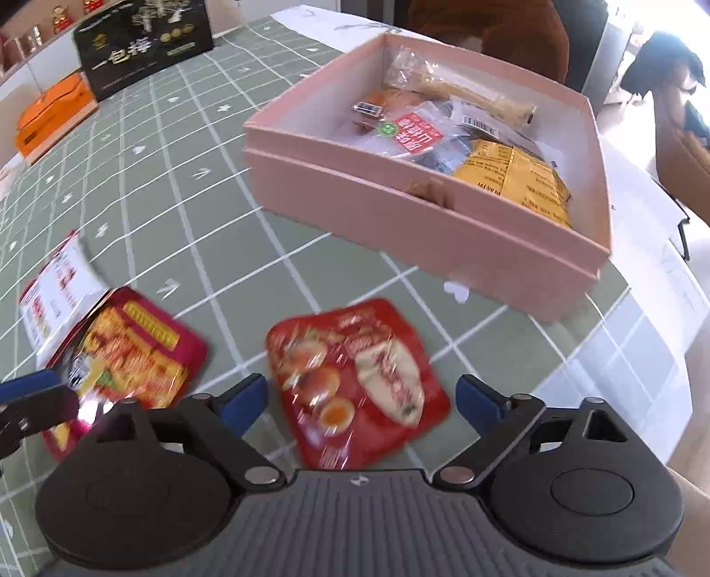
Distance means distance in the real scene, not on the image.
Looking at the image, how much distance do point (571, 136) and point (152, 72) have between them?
0.606 m

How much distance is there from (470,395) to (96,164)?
0.410m

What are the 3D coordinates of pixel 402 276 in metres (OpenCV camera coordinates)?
(0.024, -0.013, 0.186)

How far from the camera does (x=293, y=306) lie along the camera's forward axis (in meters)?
0.179

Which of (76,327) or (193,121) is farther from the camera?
(193,121)

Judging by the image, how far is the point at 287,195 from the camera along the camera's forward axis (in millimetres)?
186

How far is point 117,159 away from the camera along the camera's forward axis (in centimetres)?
25.7

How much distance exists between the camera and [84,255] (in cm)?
18.6

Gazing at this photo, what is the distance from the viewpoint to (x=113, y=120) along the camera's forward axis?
303 mm

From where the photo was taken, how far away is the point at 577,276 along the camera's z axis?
0.131 metres

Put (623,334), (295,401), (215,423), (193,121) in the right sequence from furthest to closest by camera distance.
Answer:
1. (193,121)
2. (623,334)
3. (295,401)
4. (215,423)

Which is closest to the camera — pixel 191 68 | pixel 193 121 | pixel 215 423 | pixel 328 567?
pixel 328 567

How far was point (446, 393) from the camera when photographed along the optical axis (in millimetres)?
156

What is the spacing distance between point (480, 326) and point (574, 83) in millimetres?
1976

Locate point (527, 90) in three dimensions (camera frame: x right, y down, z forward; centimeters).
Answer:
(14.5, -18.1, 21.7)

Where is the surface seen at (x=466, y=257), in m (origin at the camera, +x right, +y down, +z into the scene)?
(0.054, -0.021, 0.160)

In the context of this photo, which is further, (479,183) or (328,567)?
(479,183)

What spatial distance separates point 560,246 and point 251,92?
0.338 m

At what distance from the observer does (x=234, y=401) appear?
0.320ft

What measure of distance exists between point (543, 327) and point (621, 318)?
0.234 feet

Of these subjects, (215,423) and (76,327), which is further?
(76,327)

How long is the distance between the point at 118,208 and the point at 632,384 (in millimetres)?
409

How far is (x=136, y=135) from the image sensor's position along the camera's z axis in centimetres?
27.6
